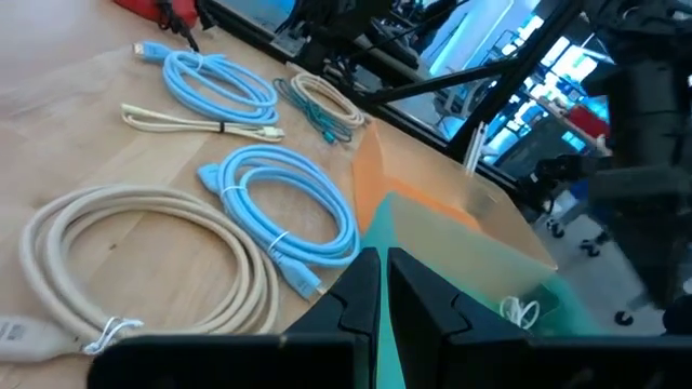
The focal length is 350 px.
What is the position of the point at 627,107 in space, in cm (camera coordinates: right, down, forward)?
(23.7, -7.7, 29.5)

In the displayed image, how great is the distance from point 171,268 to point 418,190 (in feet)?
1.388

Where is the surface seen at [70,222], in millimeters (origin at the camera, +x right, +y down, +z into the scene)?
(-174, 15, 217)

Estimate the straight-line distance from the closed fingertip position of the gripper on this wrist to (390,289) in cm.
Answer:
1.4

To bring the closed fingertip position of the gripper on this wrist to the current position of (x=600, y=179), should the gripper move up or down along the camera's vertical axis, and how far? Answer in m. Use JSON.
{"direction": "up", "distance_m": 0.032}

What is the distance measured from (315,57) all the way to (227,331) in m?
0.621

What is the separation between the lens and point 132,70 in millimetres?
400

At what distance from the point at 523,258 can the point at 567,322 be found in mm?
81

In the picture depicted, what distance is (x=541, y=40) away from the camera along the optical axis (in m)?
0.671

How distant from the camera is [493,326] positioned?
0.199ft

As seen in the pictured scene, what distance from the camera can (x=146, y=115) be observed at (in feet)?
1.114

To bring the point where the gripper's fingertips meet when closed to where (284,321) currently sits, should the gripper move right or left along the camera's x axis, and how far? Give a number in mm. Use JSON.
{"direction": "left", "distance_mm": 57}

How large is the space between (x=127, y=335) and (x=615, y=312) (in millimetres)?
4189

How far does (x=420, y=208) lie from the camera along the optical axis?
34.9 centimetres

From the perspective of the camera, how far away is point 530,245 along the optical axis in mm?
468

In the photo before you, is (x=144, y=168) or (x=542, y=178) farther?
(x=542, y=178)

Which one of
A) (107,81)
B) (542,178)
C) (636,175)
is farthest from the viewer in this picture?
(542,178)

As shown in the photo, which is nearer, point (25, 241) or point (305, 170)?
point (25, 241)

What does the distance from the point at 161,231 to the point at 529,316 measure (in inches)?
15.83

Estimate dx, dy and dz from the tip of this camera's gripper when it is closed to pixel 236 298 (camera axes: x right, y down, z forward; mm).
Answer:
(-85, 48, 122)

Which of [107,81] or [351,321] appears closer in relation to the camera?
[351,321]

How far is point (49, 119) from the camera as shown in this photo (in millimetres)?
282

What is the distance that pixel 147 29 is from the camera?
499 mm

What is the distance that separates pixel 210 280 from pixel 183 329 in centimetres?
4.3

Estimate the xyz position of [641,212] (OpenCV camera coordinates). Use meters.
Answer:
(0.225, 0.011, 0.267)

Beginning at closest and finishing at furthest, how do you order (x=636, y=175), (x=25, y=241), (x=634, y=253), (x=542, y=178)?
1. (x=25, y=241)
2. (x=636, y=175)
3. (x=634, y=253)
4. (x=542, y=178)

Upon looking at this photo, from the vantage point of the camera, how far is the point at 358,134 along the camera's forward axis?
2.044ft
